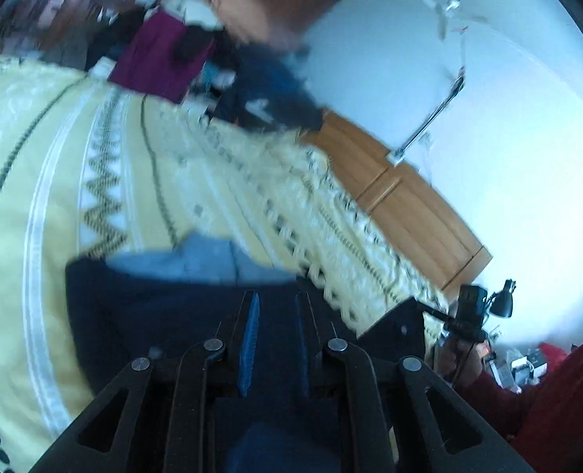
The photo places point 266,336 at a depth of 371 millimetres.
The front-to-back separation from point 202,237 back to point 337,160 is 1060 millimetres.
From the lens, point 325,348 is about 76 millimetres away.
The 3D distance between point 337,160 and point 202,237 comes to 1257 millimetres.
